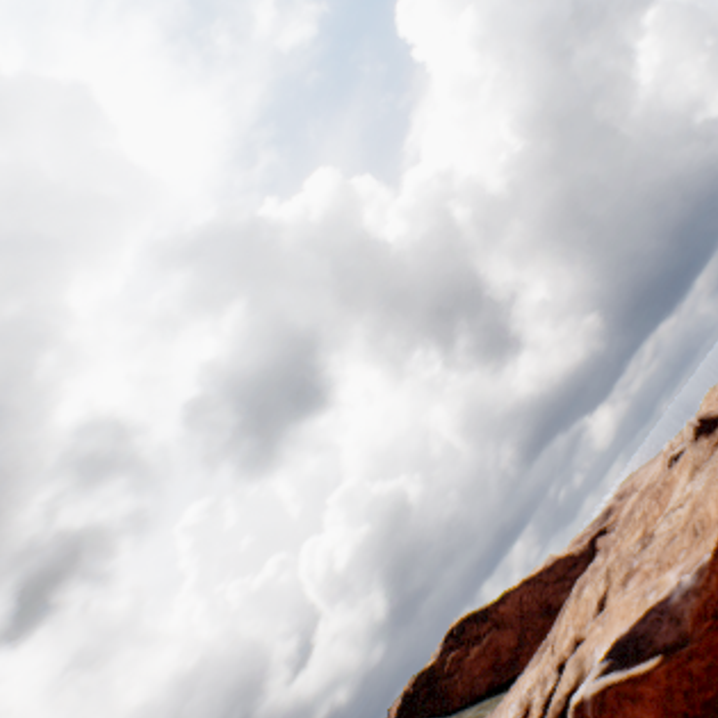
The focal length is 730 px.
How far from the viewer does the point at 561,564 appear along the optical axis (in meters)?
77.8

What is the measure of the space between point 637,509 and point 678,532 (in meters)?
23.2

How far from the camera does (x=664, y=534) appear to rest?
39664mm

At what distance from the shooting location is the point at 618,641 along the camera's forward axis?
96.1 ft

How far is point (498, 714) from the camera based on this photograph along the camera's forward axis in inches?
2076

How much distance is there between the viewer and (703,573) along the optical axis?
28682 mm

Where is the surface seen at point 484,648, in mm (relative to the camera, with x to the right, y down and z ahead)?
(12500, 26243, 73370)

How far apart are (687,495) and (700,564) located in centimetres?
1419

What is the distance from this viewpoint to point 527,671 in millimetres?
56328

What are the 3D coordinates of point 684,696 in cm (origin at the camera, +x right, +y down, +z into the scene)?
(1198, 1184, 2760)

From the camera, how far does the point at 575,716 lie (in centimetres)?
2758

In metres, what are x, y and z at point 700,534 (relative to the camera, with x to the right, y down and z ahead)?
(16.85, 8.26, 35.74)

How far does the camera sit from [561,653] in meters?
40.5

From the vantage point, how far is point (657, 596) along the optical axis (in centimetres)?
2982
